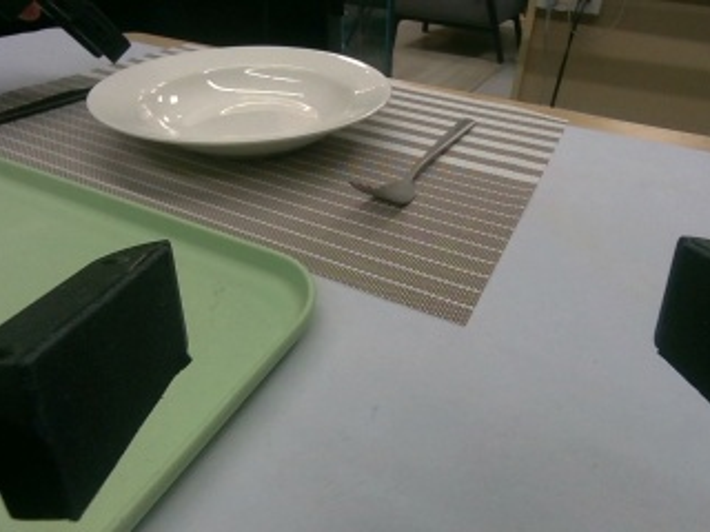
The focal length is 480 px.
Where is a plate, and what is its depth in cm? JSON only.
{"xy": [238, 94], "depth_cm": 41.1}
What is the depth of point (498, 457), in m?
0.17
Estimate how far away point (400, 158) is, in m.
0.35
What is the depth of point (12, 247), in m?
0.24
